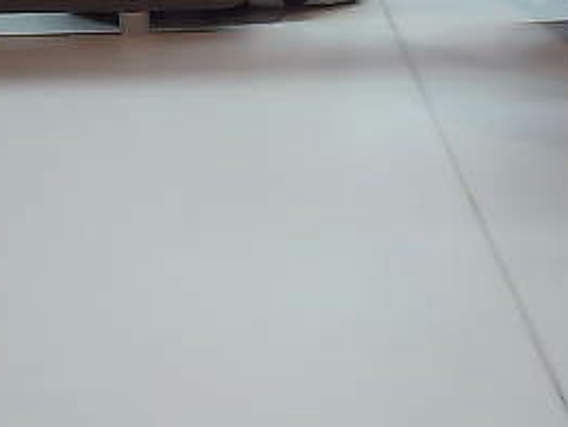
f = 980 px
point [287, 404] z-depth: 14.5 inches.
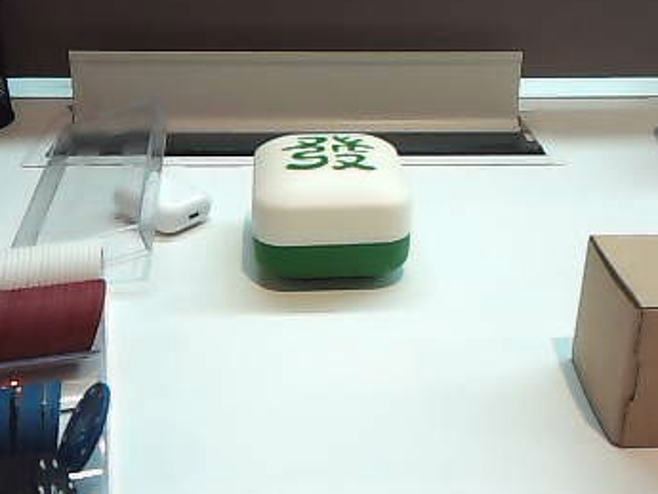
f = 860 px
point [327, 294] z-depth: 18.6 inches.
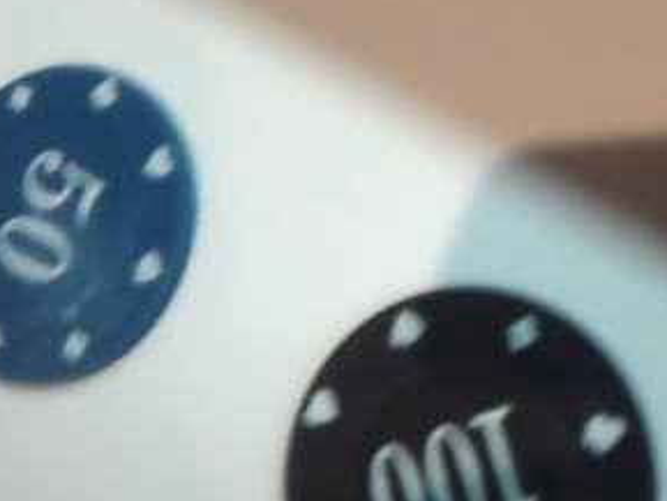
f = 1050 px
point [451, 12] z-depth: 4.5 inches.
